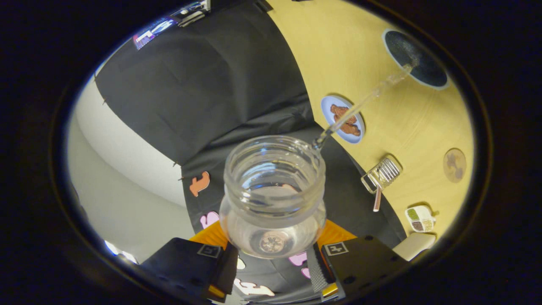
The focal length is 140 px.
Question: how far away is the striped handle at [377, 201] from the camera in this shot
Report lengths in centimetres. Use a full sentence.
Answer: The estimated depth of the striped handle at [377, 201] from the camera is 25 centimetres.

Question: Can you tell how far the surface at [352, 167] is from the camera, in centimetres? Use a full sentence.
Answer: Looking through the camera, the surface at [352, 167] is about 64 centimetres away.

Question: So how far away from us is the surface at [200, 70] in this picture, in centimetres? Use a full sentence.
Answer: From where the picture was taken, the surface at [200, 70] is about 71 centimetres away.

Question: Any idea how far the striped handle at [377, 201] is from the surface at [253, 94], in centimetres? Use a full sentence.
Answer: A straight line from the striped handle at [377, 201] to the surface at [253, 94] would be 106 centimetres long.

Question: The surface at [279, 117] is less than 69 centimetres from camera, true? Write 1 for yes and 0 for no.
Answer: 0

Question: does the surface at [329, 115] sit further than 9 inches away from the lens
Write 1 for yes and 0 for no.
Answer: 1

